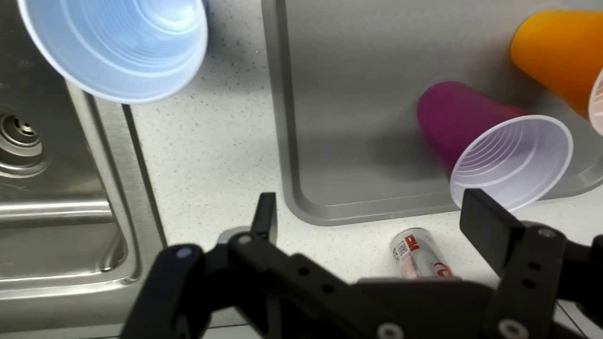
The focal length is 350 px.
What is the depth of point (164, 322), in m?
0.08
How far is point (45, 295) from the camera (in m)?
0.45
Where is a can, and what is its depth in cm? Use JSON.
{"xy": [417, 254], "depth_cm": 42.8}
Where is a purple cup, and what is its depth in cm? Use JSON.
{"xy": [503, 147], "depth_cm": 32.7}
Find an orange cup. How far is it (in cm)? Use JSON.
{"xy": [558, 40], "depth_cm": 28.2}
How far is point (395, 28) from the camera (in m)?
0.32
